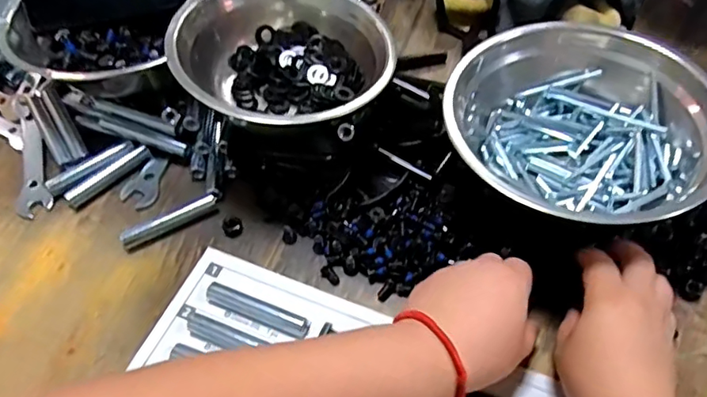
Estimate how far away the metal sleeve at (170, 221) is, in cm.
49.9
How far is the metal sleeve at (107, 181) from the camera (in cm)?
52.7
